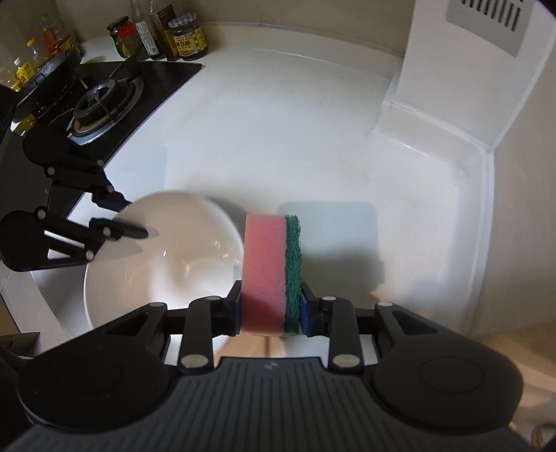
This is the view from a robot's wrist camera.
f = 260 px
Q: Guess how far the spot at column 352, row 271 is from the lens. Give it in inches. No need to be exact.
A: 10 in.
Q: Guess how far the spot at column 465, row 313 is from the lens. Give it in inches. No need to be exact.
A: 6 in.
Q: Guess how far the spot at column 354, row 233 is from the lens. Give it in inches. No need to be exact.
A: 10 in.
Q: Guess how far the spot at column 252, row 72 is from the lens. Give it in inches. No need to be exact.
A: 16 in.
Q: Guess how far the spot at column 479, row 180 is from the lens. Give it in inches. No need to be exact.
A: 9 in.
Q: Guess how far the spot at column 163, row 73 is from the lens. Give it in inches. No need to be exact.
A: 17 in.
